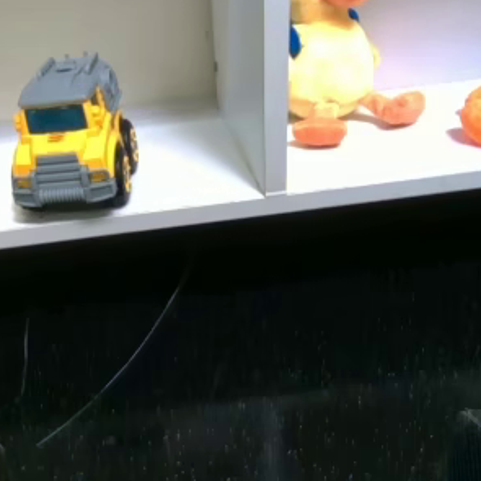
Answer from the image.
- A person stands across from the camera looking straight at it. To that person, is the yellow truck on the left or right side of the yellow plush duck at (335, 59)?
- Right
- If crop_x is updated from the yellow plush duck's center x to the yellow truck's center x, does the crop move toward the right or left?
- Left
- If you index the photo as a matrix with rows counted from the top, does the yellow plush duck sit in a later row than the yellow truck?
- No
